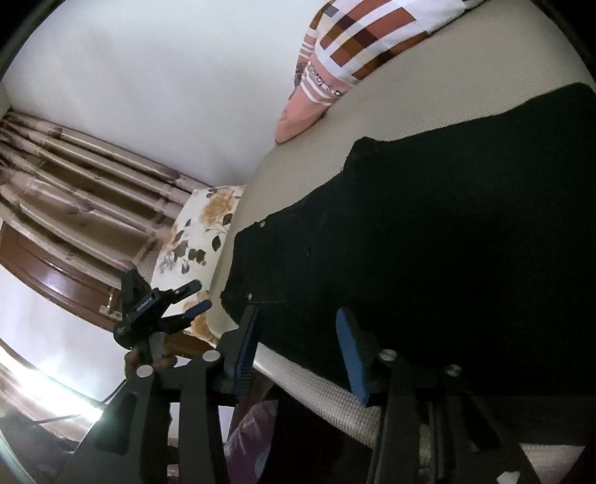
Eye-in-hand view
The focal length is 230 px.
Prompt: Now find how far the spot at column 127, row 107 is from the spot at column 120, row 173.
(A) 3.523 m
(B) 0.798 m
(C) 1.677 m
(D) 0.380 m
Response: (D)

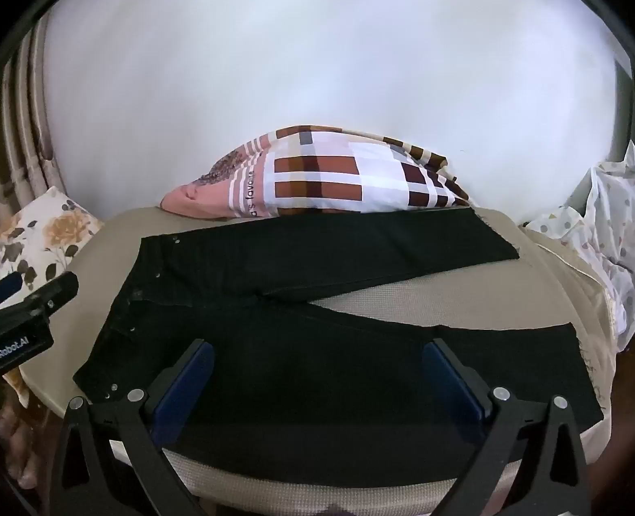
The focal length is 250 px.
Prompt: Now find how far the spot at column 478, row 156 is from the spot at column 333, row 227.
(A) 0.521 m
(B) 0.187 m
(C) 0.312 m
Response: (A)

